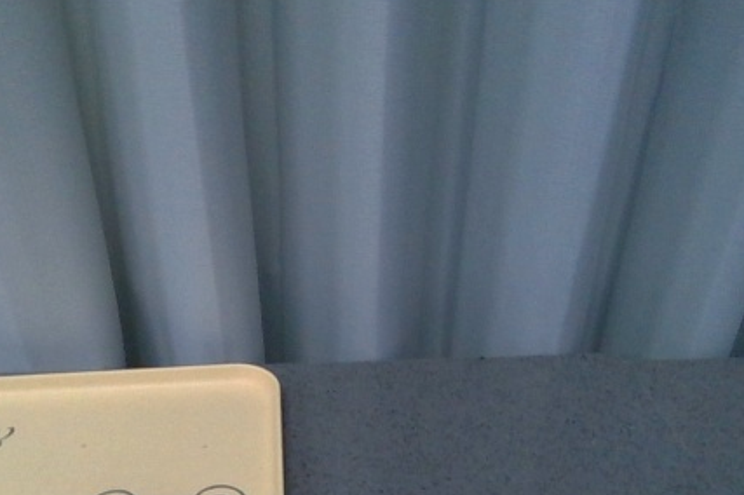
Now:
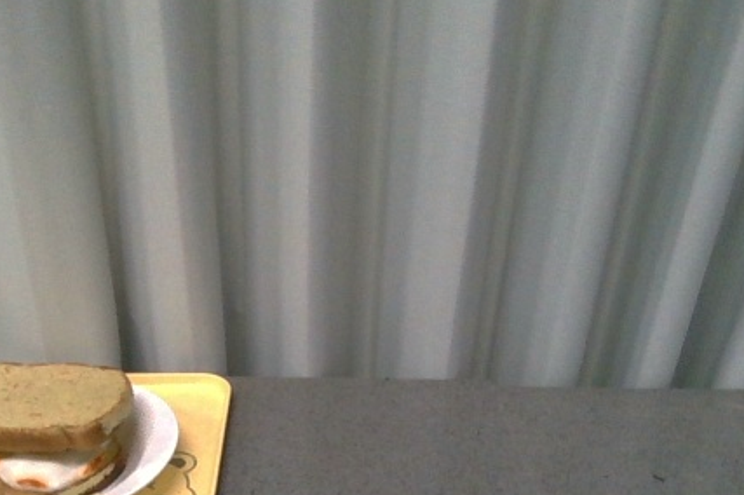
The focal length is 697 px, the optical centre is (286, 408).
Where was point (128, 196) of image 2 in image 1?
[121, 123]
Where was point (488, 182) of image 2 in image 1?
[633, 77]
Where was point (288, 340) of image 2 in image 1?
[346, 313]
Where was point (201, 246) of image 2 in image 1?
[227, 190]
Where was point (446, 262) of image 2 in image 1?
[567, 196]
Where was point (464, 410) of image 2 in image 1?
[597, 399]
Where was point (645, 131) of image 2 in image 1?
out of view
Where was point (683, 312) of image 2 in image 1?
out of view
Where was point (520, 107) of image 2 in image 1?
out of view
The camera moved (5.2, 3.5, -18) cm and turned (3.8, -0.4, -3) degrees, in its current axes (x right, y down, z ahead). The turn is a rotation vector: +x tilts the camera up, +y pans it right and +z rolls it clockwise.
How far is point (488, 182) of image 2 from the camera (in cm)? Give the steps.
Same point in image 1: (633, 77)
Lens distortion: small
Corrected for the turn = (633, 77) rotated by (-3.8, 0.4, 3) degrees = (645, 149)
Disparity in x = 645 - 488 = 157 px
Pixels from centre = 645 - 286 = 359 px
Depth = (focal length · move right - pixels from centre · move ahead) / disparity = (697 · 5.2 - 359 · (-18)) / 157 = (3624.4 - (-6462)) / 157 = 10086.4 / 157 = 64.2 cm
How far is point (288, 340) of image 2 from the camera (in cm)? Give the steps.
Same point in image 1: (346, 313)
Lens distortion: small
Corrected for the turn = (346, 313) rotated by (-3.8, 0.4, 3) degrees = (354, 363)
Disparity in x = 354 - 288 = 66 px
Pixels from centre = 354 - 286 = 68 px
Depth = (focal length · move right - pixels from centre · move ahead) / disparity = (697 · 5.2 - 68 · (-18)) / 66 = (3624.4 - (-1224)) / 66 = 4848.4 / 66 = 73.5 cm
